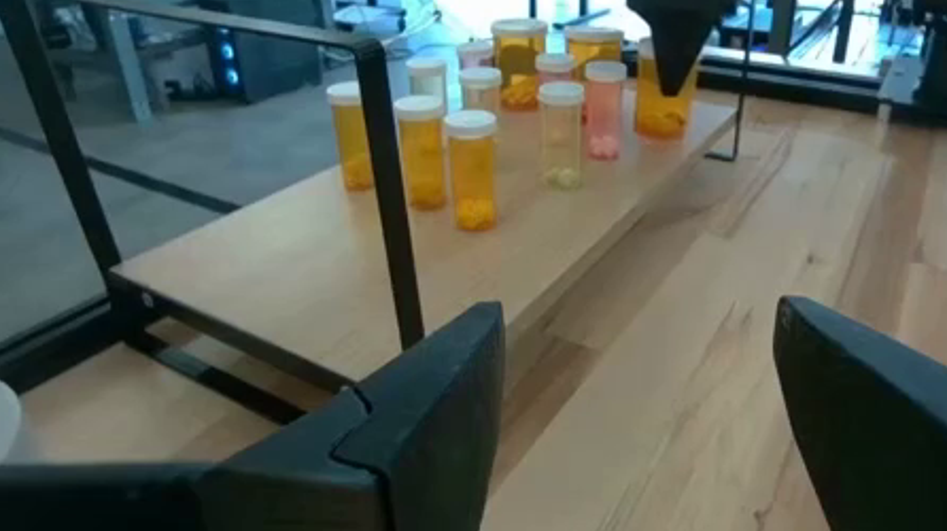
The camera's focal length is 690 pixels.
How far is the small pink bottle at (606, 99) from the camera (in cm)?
45.3
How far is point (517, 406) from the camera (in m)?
0.321
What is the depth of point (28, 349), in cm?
32.2
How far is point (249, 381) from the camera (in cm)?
33.2
